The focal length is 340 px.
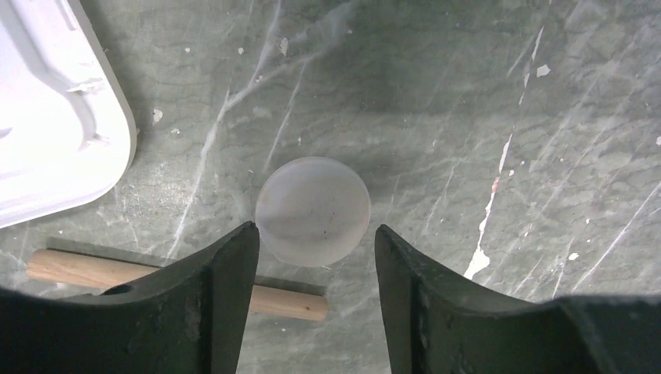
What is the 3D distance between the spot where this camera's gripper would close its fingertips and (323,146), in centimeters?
4.9

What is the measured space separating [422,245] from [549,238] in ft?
0.319

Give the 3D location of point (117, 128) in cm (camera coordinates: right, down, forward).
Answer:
(-9.4, -2.7, 14.7)

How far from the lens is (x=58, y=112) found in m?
0.140

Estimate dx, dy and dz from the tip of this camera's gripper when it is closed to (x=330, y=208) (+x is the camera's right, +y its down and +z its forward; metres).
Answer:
(0.007, -0.008, 0.021)

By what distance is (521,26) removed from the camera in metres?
0.176

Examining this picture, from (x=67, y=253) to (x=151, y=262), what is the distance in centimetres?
3.8

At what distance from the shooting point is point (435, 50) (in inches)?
6.75

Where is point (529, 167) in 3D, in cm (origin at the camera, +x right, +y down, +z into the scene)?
(12.5, -1.4, 20.9)

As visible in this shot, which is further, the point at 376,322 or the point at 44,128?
the point at 376,322

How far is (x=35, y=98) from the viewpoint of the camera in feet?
0.450

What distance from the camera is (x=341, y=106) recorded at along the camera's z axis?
172 mm

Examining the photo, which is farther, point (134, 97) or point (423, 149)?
point (423, 149)

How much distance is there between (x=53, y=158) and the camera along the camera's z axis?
147 mm

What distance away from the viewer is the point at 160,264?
0.595ft

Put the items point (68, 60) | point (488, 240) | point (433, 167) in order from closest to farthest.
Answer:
point (68, 60), point (433, 167), point (488, 240)

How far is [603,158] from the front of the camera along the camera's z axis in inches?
8.61

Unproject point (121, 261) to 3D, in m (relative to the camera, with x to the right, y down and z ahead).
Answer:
(-0.108, 0.038, 0.174)

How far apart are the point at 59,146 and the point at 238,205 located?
3.23 inches

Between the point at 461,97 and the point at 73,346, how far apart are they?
188 mm

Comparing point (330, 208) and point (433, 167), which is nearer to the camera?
point (330, 208)

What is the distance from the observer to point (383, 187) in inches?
7.60

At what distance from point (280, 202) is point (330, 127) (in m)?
0.047

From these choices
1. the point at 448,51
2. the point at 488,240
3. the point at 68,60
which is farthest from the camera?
the point at 488,240

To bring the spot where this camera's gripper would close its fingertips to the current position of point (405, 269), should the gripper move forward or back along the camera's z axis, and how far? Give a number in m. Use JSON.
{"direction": "back", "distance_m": 0.057}

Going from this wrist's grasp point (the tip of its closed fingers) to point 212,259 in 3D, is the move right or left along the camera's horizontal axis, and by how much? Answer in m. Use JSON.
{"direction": "left", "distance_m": 0.028}

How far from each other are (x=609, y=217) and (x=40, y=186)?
1.125 ft
